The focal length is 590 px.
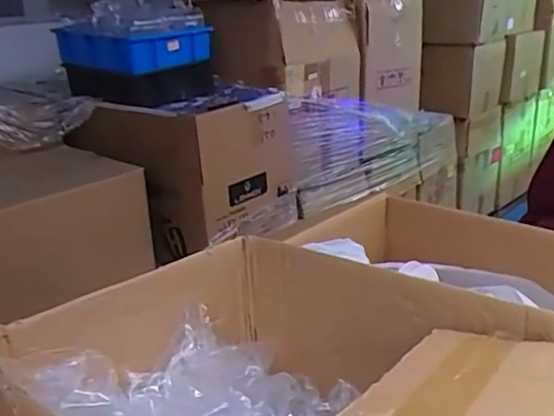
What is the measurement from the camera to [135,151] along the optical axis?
1.499 meters

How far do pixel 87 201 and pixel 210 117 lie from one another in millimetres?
335

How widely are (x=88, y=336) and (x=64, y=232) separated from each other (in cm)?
73.2

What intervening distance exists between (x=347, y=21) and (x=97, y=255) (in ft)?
3.389

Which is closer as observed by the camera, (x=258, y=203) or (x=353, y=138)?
(x=258, y=203)

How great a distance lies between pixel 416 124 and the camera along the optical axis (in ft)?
7.389

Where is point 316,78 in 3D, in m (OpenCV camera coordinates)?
(0.114, -0.376, 1.712)

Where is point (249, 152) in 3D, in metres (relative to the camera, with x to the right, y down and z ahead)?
(-0.069, -0.137, 1.453)

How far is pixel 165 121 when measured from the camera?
138.2 cm

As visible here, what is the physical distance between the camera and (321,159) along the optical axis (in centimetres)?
183.1

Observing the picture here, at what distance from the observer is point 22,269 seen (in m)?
1.410

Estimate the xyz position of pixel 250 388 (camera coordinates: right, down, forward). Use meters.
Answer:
(-0.030, 0.200, 0.653)

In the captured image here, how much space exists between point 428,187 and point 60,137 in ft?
4.963

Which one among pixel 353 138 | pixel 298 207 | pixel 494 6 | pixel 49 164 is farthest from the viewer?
pixel 494 6

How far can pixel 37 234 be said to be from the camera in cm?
136.8

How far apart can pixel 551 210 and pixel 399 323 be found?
689 millimetres

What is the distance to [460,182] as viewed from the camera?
8.911ft

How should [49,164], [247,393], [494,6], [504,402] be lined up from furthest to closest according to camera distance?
[494,6] → [49,164] → [247,393] → [504,402]

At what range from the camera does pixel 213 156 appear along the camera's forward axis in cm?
141.3

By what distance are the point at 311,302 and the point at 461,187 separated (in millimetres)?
2163

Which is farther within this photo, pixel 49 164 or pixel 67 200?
pixel 49 164

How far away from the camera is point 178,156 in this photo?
1436mm
